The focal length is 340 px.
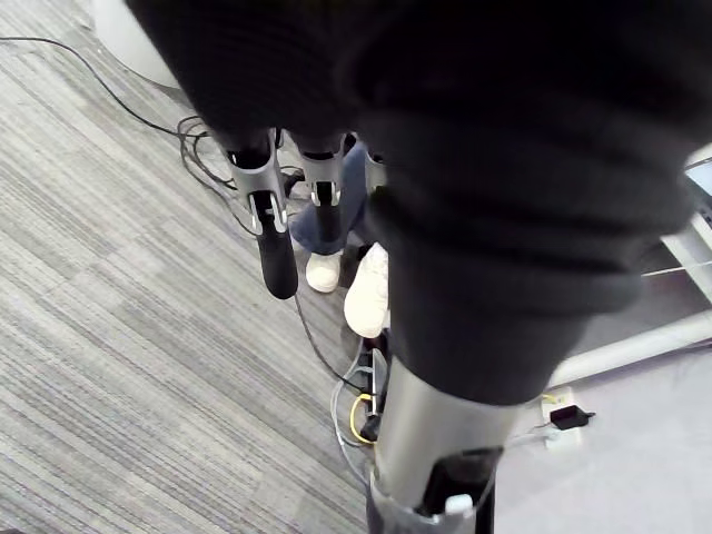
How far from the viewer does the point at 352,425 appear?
730 millimetres

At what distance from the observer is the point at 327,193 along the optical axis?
175 mm

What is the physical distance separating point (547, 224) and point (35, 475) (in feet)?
2.09

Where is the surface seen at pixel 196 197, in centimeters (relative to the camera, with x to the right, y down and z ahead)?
(-41.0, -19.7, 80.7)

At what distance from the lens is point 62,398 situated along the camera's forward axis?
0.47m

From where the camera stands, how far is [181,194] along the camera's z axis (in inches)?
30.92

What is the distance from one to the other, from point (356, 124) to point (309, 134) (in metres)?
0.01

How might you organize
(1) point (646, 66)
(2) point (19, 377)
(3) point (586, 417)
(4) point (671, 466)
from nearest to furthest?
(1) point (646, 66), (2) point (19, 377), (4) point (671, 466), (3) point (586, 417)

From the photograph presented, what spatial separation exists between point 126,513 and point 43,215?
512 mm

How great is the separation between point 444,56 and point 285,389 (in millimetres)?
721

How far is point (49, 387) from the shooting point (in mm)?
471

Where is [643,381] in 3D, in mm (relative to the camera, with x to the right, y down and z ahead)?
(602, 221, 723)

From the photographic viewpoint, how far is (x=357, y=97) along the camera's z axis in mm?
47

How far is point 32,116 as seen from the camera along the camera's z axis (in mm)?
659

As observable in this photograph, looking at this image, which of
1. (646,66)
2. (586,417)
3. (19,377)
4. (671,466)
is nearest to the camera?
(646,66)

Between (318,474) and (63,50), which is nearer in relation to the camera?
(318,474)

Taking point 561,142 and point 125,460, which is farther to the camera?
point 125,460

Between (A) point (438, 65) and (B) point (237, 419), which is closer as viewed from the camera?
(A) point (438, 65)

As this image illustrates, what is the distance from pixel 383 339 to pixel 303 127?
0.84 meters

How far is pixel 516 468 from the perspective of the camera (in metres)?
0.80

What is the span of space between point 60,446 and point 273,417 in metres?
0.31

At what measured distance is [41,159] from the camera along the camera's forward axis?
63.0 centimetres

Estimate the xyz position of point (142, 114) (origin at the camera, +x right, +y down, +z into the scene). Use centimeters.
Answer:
(-56.0, -41.4, 83.6)
